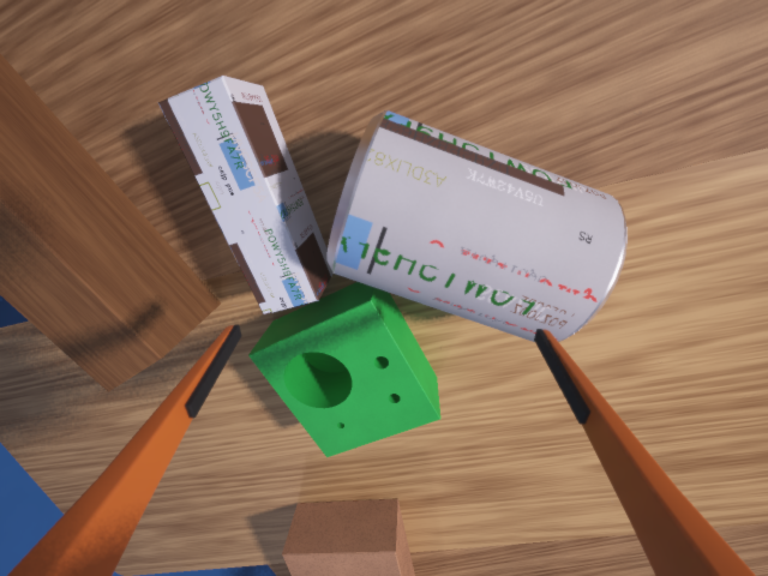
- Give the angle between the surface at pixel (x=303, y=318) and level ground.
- ~90°
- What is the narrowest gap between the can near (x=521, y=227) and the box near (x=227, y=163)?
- ~1.3 cm
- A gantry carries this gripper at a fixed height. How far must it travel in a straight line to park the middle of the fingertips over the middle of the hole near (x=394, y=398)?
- ~7.5 cm
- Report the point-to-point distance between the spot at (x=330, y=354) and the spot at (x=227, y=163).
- ~10.6 cm
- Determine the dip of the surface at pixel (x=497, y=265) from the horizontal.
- ~1°
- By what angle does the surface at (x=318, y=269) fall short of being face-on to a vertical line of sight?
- ~90°
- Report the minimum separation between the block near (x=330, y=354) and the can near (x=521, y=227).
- ~1.0 cm
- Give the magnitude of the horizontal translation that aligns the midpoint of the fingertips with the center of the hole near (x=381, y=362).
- ~5.1 cm
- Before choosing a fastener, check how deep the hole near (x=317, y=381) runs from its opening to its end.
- ~3.4 cm
